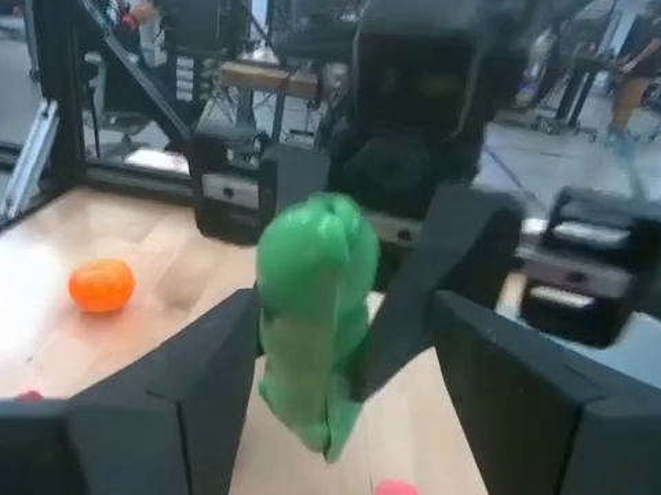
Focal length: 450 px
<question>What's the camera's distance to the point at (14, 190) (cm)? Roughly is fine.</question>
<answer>Roughly 49 centimeters from the viewpoint.</answer>
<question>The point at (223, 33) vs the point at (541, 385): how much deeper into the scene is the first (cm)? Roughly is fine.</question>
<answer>About 174 centimeters further away.</answer>
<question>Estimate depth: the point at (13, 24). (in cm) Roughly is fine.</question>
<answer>About 358 centimeters from the camera.</answer>
